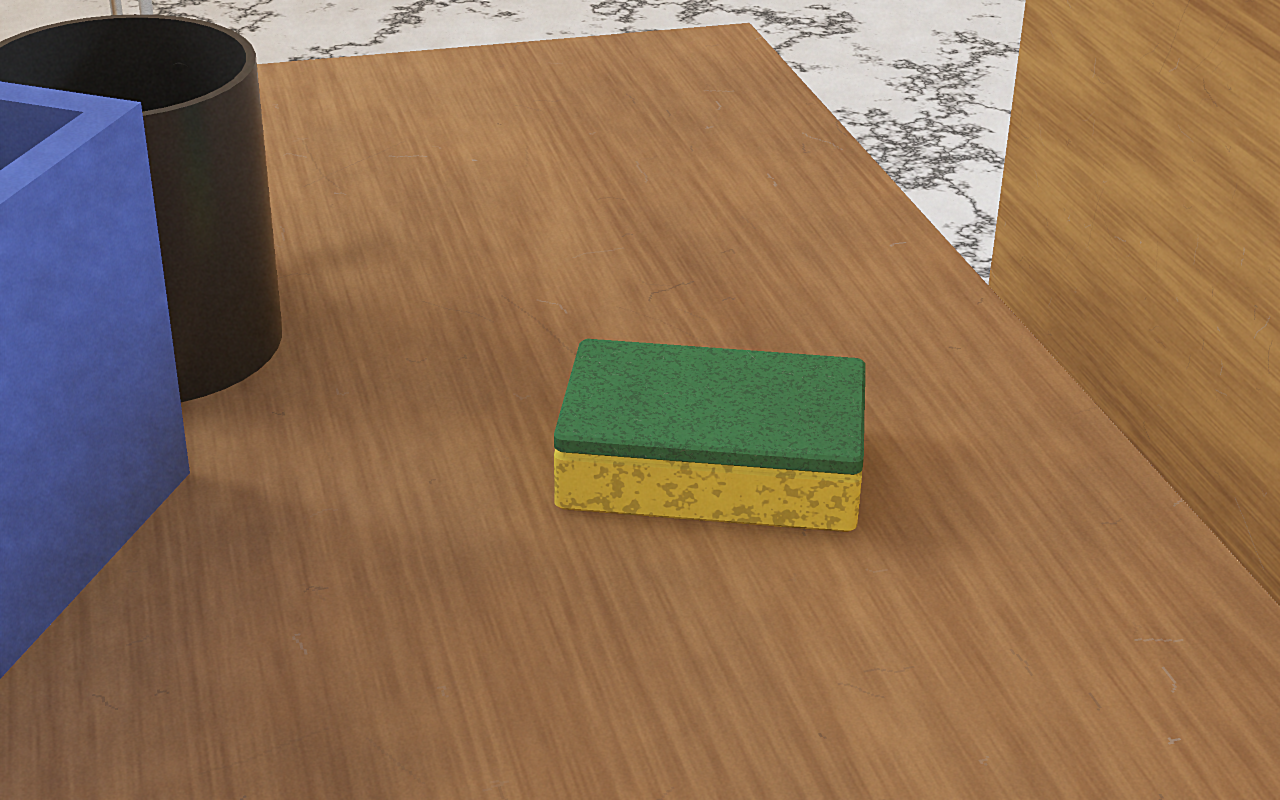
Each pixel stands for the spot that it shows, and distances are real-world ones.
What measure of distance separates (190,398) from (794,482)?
0.20 meters

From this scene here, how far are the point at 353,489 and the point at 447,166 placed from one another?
0.751 feet

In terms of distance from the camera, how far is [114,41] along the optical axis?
61.7cm

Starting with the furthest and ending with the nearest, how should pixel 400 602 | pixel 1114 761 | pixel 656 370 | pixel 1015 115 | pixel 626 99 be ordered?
pixel 1015 115 → pixel 626 99 → pixel 656 370 → pixel 400 602 → pixel 1114 761

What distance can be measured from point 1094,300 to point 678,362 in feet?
1.33

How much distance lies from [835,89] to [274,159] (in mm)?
1762

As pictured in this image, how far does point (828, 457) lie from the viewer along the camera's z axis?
53.0 cm

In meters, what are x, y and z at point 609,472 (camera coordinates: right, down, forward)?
(-0.009, 0.021, 0.541)

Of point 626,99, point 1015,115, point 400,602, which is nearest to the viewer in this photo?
point 400,602

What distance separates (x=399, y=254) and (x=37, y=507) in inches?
8.96

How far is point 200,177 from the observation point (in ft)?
1.86

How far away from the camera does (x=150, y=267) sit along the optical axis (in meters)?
0.52

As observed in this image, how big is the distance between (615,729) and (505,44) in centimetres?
47.1

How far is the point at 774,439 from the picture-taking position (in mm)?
537

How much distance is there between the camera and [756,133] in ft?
2.58

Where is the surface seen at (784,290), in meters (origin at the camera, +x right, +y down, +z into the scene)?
(0.052, -0.039, 0.669)

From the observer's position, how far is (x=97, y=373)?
0.50 m

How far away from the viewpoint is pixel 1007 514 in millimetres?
554

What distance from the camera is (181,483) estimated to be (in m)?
0.56

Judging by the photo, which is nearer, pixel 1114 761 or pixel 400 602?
pixel 1114 761

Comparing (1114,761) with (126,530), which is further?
(126,530)

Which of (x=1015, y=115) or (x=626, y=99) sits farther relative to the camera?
(x=1015, y=115)

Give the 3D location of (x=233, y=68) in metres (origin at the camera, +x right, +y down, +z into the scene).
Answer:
(-0.132, -0.108, 0.608)
